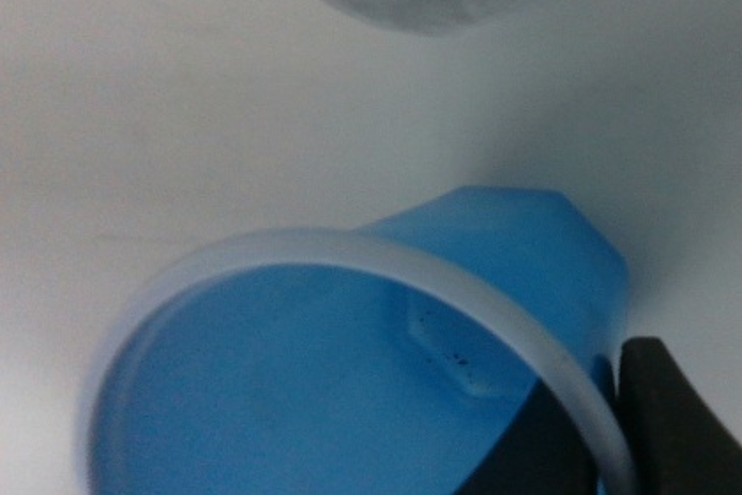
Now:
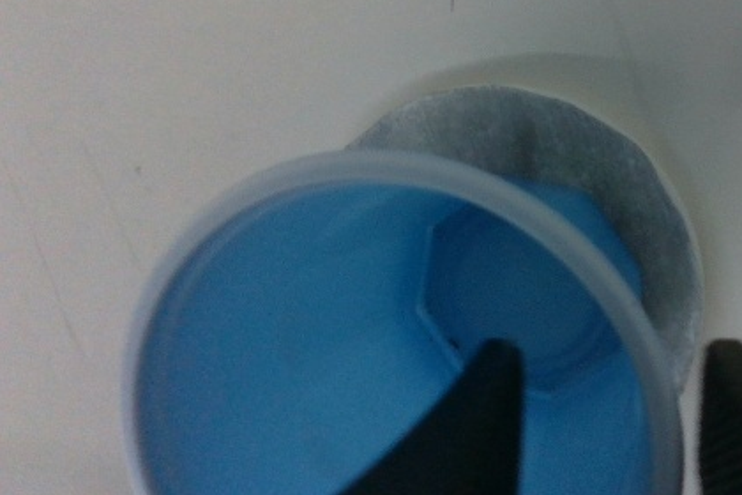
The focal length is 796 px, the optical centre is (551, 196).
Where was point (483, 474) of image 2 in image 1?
on the gripper
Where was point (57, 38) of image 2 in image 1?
out of view
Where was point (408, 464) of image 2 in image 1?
on the gripper
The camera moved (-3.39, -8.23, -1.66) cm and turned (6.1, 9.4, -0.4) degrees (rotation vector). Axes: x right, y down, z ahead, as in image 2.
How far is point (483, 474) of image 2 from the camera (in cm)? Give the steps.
Same point in image 1: it moves with the camera, so can't triangulate
Depth ≈ 8.8 cm
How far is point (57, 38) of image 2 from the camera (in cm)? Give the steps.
Same point in image 1: out of view, so can't triangulate
Depth ≈ 18.4 cm
